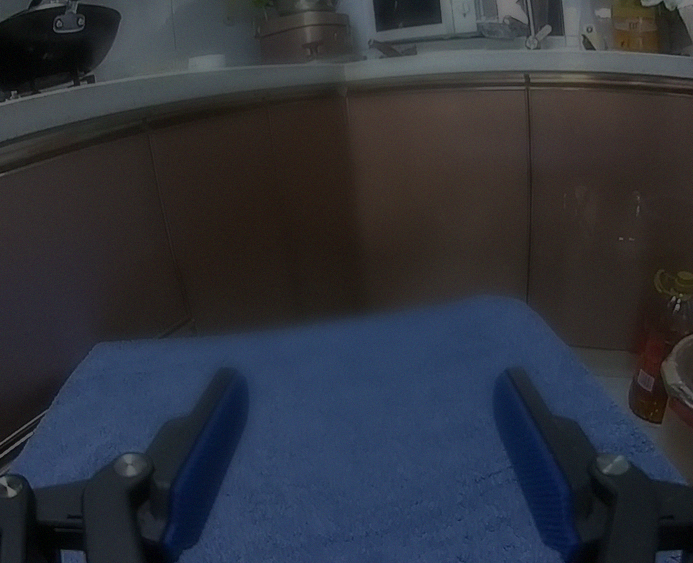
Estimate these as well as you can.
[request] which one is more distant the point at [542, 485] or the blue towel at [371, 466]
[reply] blue towel at [371, 466]
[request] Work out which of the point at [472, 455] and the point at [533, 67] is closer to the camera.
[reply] point at [472, 455]
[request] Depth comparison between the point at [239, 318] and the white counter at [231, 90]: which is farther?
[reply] point at [239, 318]
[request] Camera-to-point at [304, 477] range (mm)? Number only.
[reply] 343
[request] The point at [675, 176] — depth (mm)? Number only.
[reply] 777
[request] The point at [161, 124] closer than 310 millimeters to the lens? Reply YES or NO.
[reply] NO
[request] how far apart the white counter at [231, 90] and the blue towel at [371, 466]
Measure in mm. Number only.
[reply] 650
